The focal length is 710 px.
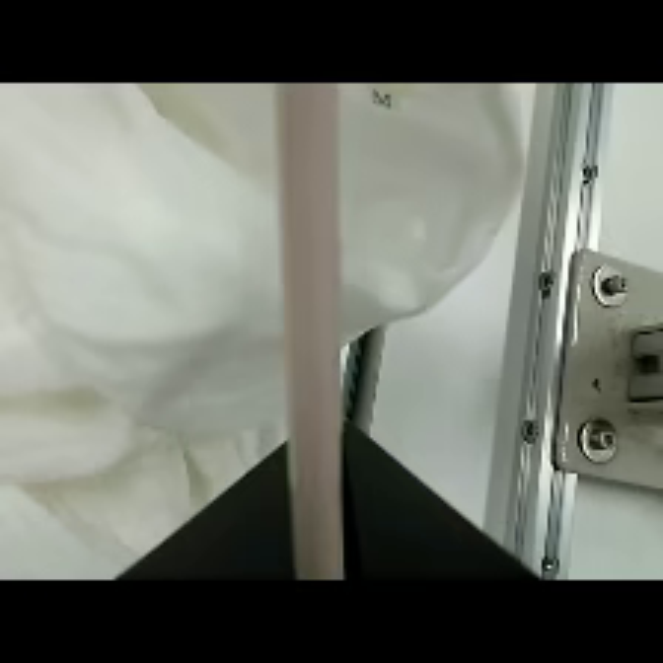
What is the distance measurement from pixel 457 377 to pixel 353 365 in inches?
1.92

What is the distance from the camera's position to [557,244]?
12.90 inches

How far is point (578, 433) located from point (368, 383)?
0.095 meters

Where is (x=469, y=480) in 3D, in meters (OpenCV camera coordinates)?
(0.067, 0.058, 0.300)

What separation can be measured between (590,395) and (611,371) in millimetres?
15

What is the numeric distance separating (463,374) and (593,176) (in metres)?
0.121

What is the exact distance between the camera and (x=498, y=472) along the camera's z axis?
30.5 cm

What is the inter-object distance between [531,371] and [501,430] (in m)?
0.030

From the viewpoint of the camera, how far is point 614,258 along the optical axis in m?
0.324

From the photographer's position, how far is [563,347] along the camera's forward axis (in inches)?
12.34

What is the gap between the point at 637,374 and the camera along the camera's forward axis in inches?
12.26

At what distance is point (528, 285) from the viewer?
1.061ft

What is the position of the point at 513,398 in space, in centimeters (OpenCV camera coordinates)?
(9.0, 2.4, 31.3)

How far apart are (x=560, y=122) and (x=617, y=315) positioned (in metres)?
0.098

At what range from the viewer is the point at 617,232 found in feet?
1.129

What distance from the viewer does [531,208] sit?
1.080 feet

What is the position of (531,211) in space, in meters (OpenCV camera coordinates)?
(0.102, -0.061, 0.329)

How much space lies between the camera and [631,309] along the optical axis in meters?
0.322
